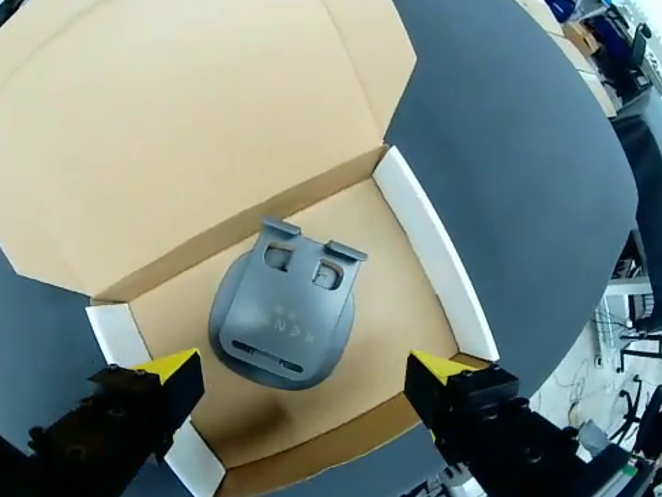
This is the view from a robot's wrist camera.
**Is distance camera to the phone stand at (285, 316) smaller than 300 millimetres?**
Yes.

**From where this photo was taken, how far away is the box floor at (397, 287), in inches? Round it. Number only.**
7

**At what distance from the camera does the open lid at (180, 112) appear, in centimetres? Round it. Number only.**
11

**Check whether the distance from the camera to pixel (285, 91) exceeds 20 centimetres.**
No.

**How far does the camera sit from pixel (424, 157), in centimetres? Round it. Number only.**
19

